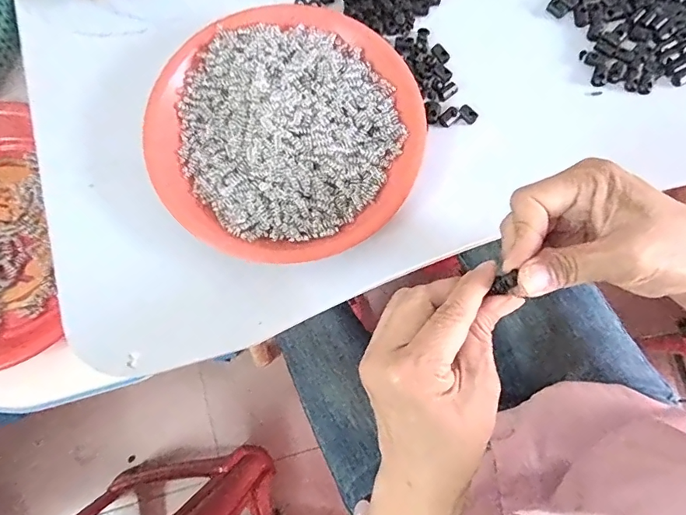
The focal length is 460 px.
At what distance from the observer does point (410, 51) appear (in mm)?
366

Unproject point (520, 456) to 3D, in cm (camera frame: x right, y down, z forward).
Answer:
(13.3, 14.8, 33.6)

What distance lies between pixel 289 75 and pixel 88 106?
6.49 inches

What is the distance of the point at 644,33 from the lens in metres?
0.35

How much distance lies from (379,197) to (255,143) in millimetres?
95

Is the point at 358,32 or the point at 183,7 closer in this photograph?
the point at 358,32

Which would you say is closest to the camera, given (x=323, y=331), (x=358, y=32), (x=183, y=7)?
(x=358, y=32)

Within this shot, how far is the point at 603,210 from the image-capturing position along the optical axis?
0.786 ft

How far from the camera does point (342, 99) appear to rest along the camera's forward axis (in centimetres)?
33.7

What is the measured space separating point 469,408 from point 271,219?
0.577ft

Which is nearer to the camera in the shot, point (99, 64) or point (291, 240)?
point (291, 240)

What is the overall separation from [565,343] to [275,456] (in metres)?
0.72

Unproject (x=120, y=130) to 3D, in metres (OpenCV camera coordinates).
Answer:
(-0.174, -0.100, 0.365)

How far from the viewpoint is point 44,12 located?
371 mm

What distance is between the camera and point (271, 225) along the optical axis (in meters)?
0.32

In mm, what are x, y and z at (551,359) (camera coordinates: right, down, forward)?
(203, 99, 437)

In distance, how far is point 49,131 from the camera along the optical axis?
354 mm

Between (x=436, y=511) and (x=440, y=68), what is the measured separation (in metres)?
0.31

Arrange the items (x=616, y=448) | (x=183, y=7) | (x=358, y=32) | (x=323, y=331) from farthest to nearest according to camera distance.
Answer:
1. (x=323, y=331)
2. (x=183, y=7)
3. (x=358, y=32)
4. (x=616, y=448)

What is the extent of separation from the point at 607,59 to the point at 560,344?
253 millimetres

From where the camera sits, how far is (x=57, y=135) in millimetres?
354

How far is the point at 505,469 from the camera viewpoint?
0.33 metres
